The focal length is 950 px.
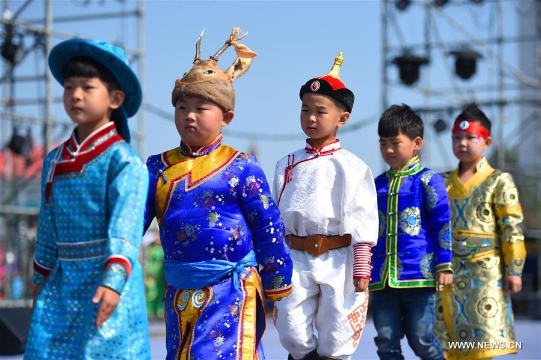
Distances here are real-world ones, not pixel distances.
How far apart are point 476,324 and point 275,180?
1.83m

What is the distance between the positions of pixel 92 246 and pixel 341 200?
1.82m

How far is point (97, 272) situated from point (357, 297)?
1943 mm

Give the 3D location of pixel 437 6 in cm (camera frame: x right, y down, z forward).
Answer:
(280, -291, 1597)

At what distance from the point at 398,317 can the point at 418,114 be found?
1.27m

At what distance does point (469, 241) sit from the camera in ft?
20.0

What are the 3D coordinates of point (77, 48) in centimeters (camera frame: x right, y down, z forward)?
(-70, -48, 346)

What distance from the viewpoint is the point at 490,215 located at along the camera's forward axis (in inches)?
241

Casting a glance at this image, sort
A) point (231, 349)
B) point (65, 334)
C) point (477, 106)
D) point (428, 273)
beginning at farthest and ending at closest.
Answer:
1. point (477, 106)
2. point (428, 273)
3. point (231, 349)
4. point (65, 334)

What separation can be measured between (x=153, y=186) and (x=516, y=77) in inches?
482

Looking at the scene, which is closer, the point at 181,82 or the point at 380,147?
the point at 181,82

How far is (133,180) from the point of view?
133 inches

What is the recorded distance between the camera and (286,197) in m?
4.98

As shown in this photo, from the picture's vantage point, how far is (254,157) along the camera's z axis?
4215mm

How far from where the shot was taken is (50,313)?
333cm

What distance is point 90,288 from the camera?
3.28m

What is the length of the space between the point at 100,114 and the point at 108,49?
0.23m

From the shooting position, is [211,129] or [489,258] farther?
[489,258]

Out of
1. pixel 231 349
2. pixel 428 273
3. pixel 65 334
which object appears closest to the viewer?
pixel 65 334

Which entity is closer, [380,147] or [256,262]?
[256,262]

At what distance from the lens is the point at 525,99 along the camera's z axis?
14.7 m

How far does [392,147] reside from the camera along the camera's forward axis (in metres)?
5.71

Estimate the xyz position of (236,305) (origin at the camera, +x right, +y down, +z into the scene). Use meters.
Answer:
(-0.14, 0.53, 4.01)
